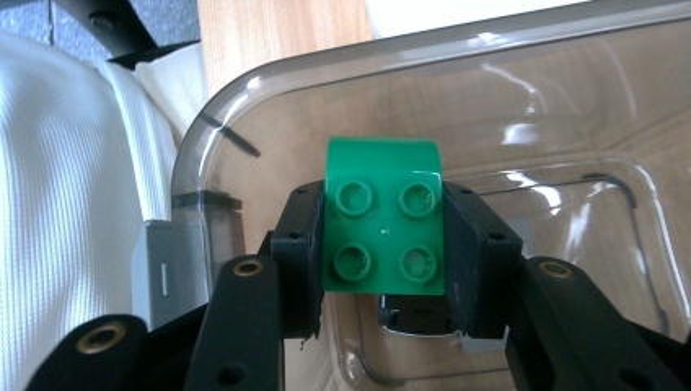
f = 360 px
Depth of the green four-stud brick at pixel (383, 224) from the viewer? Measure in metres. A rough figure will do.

Its depth is about 0.10 metres.

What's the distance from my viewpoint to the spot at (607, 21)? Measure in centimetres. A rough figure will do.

Looks like 9 centimetres.

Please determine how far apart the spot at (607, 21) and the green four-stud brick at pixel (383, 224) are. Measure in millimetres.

80 millimetres

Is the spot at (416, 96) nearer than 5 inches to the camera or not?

no

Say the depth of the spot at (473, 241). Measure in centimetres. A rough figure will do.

It's 8 centimetres away.

